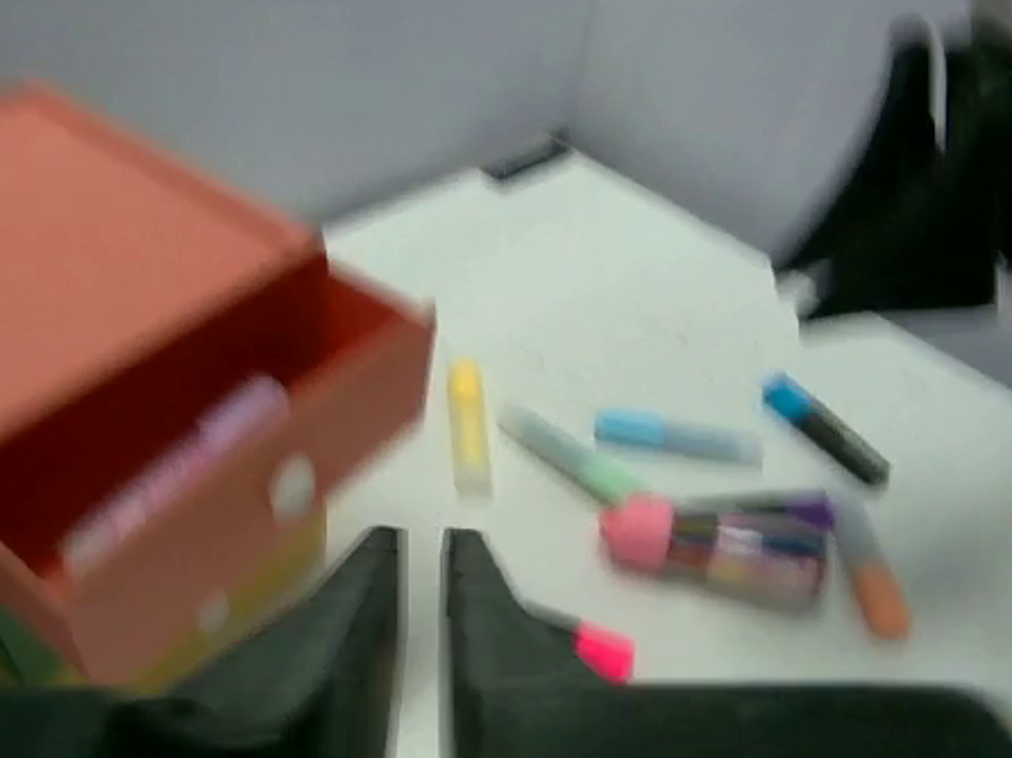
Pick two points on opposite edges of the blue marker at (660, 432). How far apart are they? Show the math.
True span ≈ 12.1 cm
Edge pixels: (594, 422), (760, 448)
Span in the image = √((760 − 594)² + (448 − 422)²) = 168 px
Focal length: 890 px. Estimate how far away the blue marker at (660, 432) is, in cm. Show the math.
Depth = focal length × true span / span in the image = 890 × 12.1 / 168 = 64.1 cm
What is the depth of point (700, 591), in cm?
54.5
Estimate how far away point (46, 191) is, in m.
0.385
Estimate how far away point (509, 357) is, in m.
0.679
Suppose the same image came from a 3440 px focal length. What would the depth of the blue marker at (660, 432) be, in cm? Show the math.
Depth = focal length × true span / span in the image = 3440 × 12.1 / 168 = 247.8 cm
